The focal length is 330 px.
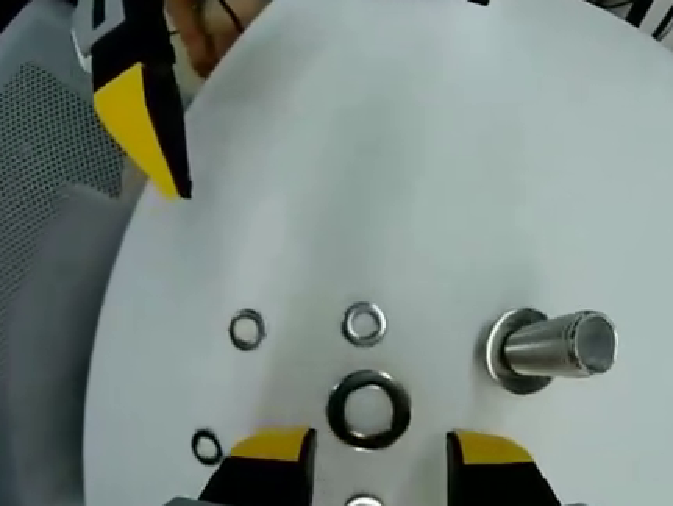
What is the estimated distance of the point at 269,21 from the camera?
23.0 cm

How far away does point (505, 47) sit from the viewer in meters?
0.19

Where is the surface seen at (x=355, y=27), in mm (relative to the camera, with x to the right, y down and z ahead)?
(10, -173, 210)

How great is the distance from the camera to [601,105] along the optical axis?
163mm

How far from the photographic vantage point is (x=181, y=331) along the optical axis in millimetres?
153

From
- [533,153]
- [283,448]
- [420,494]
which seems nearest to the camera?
[283,448]

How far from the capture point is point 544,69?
0.582ft

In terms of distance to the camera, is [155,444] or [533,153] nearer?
[155,444]

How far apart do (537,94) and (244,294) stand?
0.702 ft

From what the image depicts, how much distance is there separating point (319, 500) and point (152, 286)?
139 millimetres

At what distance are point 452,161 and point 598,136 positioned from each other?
112 mm

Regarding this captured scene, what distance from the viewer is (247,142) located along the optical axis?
18.3 cm

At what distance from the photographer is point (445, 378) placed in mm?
128

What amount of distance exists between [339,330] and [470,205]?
0.284ft

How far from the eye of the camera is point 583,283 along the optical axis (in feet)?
0.43

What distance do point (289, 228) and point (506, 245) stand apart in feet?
0.34

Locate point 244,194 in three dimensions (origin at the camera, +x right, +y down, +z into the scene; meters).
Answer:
(-0.049, -0.032, 0.172)

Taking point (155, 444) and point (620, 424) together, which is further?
point (155, 444)

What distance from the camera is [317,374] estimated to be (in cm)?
13.7

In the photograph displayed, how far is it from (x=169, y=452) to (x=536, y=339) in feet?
0.58

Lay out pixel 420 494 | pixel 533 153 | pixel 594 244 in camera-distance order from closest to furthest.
pixel 420 494 → pixel 594 244 → pixel 533 153

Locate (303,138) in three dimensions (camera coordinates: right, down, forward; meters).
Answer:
(-0.019, -0.064, 0.178)

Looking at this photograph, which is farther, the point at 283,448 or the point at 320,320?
the point at 320,320
